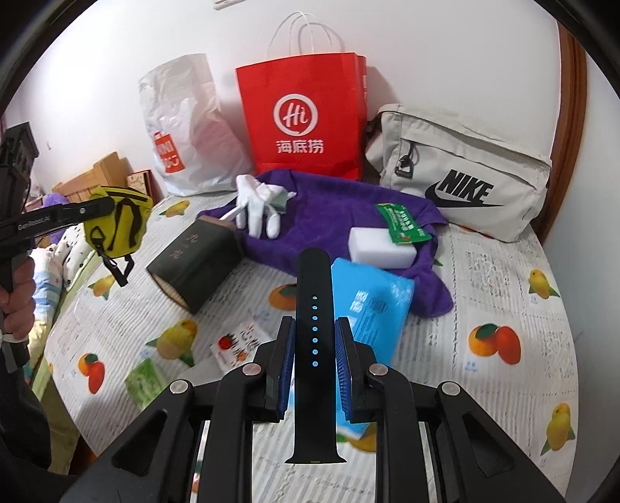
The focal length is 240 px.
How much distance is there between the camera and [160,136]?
36.7 centimetres

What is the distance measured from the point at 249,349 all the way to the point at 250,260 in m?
0.148

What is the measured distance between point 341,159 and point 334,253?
206mm

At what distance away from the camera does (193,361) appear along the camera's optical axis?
0.231 meters

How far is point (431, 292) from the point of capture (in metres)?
0.247

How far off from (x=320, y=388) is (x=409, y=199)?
14.10 inches

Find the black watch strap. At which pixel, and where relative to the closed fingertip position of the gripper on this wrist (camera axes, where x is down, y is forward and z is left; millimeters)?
(315, 348), offset (5, -18, 1)

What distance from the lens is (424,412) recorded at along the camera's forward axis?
6.3cm

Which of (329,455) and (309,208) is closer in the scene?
(329,455)

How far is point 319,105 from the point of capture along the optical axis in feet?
1.156

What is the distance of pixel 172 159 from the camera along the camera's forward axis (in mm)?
409

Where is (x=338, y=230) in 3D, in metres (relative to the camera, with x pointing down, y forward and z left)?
(-0.051, 0.365, -0.036)

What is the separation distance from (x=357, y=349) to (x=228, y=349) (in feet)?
0.603

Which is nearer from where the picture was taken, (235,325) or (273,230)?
(235,325)

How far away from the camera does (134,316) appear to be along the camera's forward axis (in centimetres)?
27.6

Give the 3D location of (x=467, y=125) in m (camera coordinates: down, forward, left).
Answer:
(-0.230, 0.289, -0.254)

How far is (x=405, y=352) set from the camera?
227mm

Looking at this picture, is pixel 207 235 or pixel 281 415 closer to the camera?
pixel 281 415
